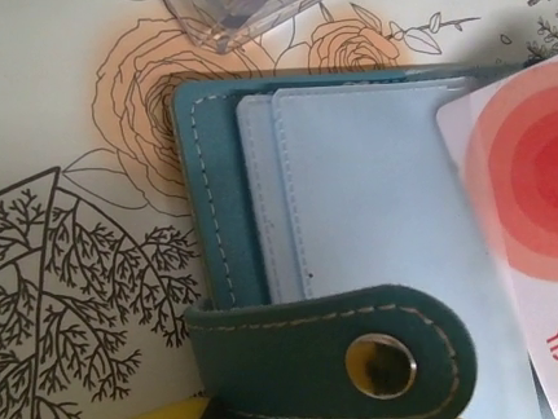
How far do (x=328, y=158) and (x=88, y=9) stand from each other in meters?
0.054

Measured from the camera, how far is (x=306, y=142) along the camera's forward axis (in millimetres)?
102

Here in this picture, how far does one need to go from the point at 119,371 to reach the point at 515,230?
9.5cm

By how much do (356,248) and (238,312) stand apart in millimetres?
34

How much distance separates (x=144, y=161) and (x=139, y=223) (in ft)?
0.040

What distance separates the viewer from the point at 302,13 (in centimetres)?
11.7

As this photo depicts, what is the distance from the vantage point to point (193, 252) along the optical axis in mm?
101

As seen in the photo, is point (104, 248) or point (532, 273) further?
point (532, 273)

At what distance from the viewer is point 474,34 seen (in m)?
0.139

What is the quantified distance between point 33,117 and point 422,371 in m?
0.078

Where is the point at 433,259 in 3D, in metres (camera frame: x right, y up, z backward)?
(0.035, -0.011, -0.113)

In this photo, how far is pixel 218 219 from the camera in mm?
95

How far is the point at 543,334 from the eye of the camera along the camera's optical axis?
0.121m

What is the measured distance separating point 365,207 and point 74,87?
0.203ft

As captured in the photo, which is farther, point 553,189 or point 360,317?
point 553,189

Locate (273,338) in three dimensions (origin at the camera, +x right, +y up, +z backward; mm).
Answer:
(-1, -20, -77)

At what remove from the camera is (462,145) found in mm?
119

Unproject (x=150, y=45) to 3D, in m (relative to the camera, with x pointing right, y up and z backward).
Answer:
(-0.025, 0.032, -0.102)

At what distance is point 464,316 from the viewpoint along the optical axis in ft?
0.374

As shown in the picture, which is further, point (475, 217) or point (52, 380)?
point (475, 217)

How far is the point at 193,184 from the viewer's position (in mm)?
94

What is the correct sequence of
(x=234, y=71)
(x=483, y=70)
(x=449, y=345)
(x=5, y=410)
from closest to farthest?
1. (x=449, y=345)
2. (x=5, y=410)
3. (x=234, y=71)
4. (x=483, y=70)

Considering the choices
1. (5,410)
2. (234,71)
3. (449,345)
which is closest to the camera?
(449,345)
